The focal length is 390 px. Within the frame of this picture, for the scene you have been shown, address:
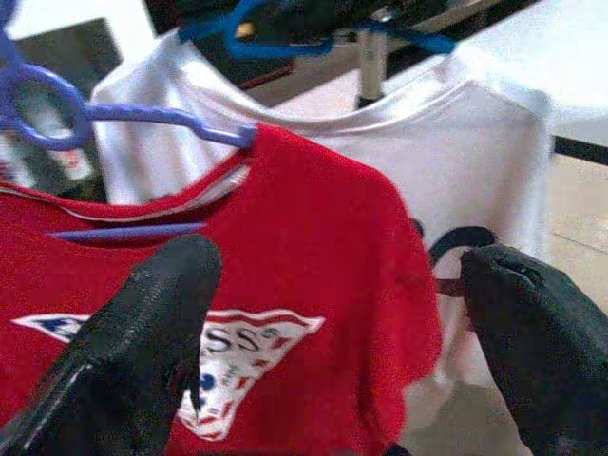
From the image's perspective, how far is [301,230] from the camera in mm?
241

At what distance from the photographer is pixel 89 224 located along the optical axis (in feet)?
0.82

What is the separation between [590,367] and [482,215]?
284 millimetres

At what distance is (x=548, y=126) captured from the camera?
0.27 meters

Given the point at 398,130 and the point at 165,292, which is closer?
the point at 165,292

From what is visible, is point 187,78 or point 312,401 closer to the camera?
point 187,78

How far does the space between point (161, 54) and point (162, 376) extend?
0.27 m

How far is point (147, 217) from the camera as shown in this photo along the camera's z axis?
241 millimetres

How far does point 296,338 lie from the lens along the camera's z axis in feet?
1.03

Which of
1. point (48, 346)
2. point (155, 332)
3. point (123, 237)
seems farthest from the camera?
point (48, 346)

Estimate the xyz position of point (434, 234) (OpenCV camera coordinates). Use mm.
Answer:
(112, 6, 341)

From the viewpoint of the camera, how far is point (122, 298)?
6.8 cm

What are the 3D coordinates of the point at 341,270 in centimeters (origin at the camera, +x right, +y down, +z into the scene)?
(2.3, 2.9, 26.1)

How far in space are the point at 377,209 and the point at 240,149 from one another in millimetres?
86

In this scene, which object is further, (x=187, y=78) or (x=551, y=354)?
(x=187, y=78)

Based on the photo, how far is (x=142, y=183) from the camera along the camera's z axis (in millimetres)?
341

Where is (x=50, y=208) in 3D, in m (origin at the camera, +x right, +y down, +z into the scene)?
(-0.162, -0.012, 0.241)

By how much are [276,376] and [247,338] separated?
0.06 m

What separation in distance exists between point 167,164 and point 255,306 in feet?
0.47

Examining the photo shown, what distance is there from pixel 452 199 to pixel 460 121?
0.220 ft

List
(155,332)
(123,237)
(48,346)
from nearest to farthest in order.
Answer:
1. (155,332)
2. (123,237)
3. (48,346)

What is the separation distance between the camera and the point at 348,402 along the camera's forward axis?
363 mm

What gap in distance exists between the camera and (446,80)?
268 millimetres
